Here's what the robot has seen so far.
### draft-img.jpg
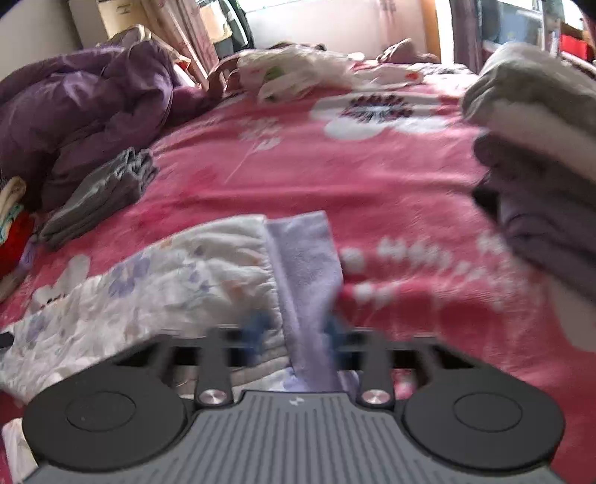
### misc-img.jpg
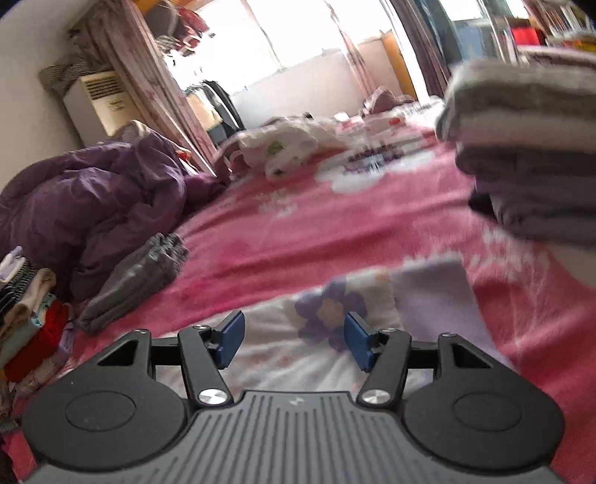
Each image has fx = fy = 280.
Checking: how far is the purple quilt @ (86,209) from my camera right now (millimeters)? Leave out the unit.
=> 544
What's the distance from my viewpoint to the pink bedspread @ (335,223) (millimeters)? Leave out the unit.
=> 327
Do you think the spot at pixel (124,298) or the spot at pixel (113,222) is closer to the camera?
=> spot at pixel (124,298)
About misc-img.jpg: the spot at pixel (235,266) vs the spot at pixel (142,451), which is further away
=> spot at pixel (235,266)
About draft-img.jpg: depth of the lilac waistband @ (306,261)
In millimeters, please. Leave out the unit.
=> 182
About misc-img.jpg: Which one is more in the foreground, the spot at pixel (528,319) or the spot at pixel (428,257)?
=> spot at pixel (528,319)
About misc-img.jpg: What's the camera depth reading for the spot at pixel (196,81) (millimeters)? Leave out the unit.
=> 2410
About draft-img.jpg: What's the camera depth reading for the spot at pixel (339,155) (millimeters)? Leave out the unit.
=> 292
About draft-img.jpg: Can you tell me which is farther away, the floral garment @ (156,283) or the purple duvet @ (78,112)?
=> purple duvet
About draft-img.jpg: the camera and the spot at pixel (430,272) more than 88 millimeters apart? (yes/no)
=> yes
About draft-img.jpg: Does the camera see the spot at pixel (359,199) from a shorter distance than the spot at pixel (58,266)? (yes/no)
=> yes
